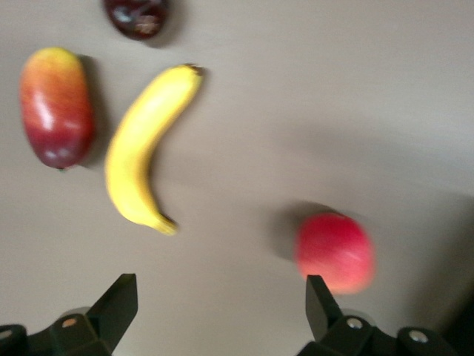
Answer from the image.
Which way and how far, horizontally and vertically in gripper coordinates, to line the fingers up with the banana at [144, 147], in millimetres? left by 88, then up by 85
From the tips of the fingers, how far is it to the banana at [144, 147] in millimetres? 184
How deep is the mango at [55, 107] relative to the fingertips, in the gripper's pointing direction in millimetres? 120
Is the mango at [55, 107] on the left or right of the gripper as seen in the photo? left
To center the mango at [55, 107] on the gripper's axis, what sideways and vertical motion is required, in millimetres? left by 167, then up by 123
